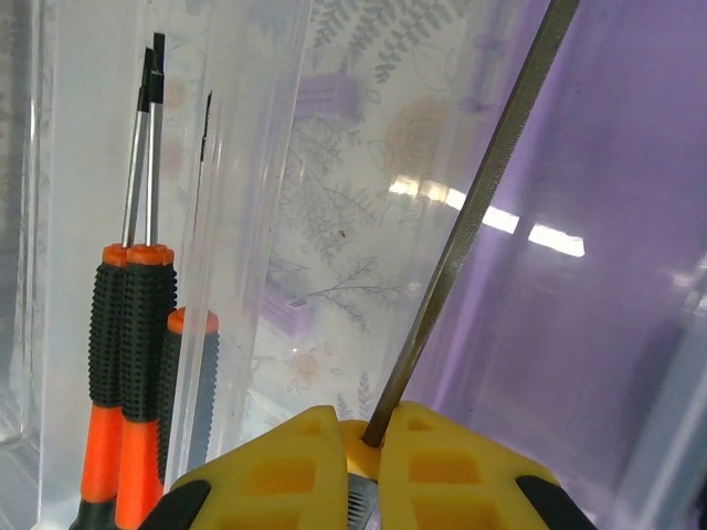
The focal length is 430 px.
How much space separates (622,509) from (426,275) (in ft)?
0.387

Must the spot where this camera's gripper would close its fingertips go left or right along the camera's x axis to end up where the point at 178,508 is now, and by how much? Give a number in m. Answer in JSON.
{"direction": "left", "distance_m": 0.025}

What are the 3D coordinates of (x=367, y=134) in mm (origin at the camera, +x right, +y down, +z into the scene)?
(5, -61, 202)

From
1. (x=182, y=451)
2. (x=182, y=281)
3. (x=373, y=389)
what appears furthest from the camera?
(x=182, y=281)

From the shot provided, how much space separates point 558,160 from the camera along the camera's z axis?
6.38 inches

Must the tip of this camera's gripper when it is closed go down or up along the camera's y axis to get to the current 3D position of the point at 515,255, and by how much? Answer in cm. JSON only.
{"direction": "up", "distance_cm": 3.9}

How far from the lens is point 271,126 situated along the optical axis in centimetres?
23.1

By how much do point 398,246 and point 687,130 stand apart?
0.374 ft

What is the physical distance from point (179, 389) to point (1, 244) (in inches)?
16.47

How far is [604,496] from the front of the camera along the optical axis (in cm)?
16.6

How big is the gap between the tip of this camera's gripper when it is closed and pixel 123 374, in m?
0.065

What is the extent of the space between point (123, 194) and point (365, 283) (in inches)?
8.04

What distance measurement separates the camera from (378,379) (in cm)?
21.4

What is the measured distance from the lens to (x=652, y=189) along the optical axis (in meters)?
0.147

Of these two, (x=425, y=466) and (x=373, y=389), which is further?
(x=373, y=389)

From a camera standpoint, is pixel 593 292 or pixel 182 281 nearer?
pixel 593 292

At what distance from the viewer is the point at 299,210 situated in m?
0.227

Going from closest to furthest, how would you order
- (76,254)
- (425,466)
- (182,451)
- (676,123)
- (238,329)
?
1. (425,466)
2. (182,451)
3. (676,123)
4. (238,329)
5. (76,254)

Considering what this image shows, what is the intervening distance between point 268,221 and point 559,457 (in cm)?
17.8

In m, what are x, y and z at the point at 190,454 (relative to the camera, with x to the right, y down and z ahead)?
(-0.044, 0.050, 0.112)

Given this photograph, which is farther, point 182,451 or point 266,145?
point 266,145

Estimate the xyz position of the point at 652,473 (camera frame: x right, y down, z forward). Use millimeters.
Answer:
(109, 77, 158)

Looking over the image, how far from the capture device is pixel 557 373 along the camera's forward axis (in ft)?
0.560

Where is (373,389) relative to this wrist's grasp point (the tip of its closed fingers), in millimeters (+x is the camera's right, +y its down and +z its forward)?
(7, 27, 122)

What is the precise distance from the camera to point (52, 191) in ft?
1.164

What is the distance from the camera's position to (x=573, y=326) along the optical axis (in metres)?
0.166

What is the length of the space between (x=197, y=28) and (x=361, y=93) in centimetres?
12.3
